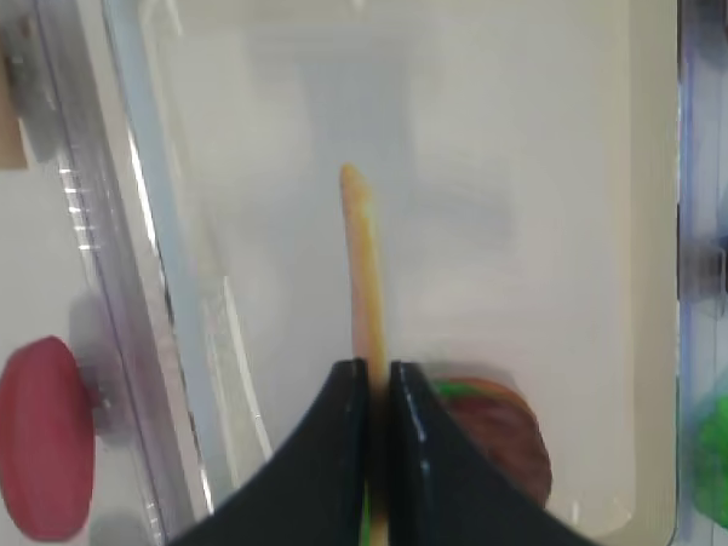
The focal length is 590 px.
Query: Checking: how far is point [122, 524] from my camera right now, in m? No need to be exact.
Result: 0.30
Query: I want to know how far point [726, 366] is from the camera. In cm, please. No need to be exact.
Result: 36
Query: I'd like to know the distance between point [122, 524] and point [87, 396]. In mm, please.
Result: 71
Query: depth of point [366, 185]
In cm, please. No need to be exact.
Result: 28
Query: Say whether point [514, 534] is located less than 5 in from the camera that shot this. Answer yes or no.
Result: Yes
